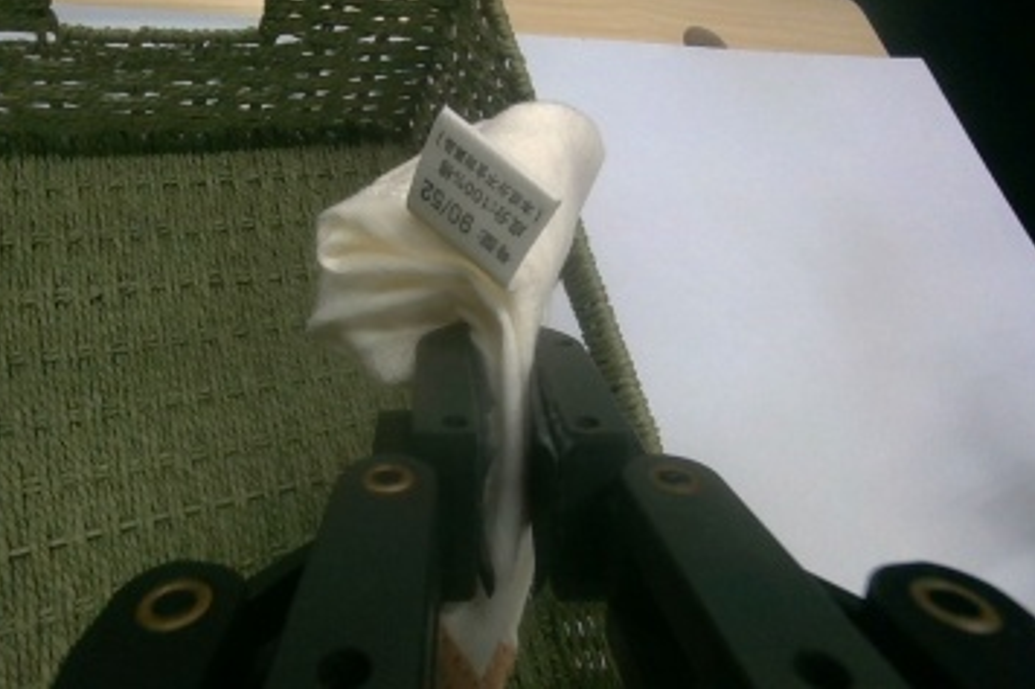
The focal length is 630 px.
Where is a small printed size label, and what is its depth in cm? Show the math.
Location: (472, 196)
Edges: (445, 235), (505, 160)
Apparent span = sqrt((505 - 445)^2 + (235 - 160)^2) = 96 px
Real span ≈ 1.5 cm
Depth = focal length * real span / apparent span = 630 * 1.5 / 96 = 9.8 cm
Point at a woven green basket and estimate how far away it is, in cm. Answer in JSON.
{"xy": [97, 420], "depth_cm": 25.4}
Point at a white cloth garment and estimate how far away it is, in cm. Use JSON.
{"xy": [405, 286], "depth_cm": 10.5}
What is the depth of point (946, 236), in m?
0.510
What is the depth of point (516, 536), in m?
0.091
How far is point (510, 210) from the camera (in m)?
0.090
